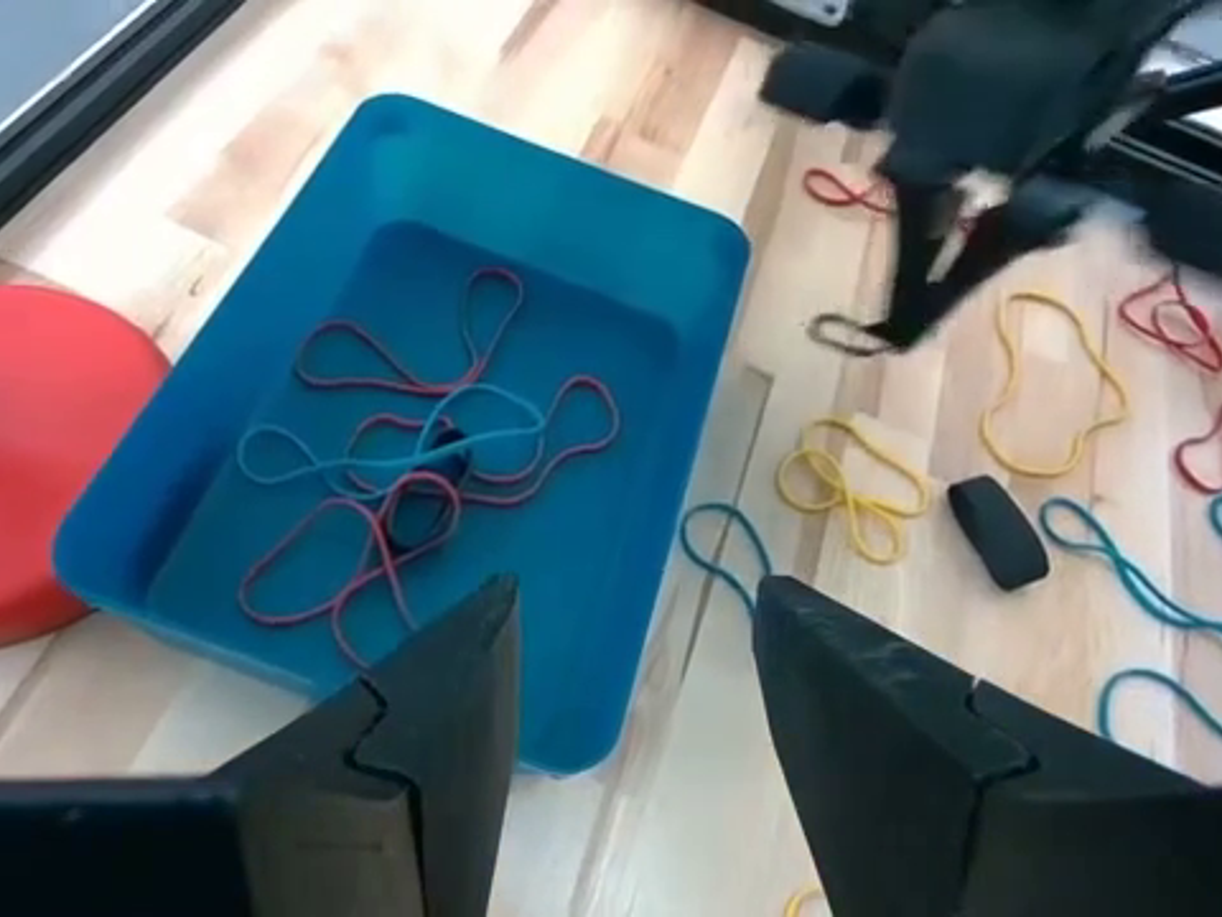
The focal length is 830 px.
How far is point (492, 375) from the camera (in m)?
0.39
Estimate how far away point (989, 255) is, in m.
0.32
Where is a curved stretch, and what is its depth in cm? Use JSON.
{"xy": [434, 469], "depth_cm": 35.3}
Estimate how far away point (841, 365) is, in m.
0.44
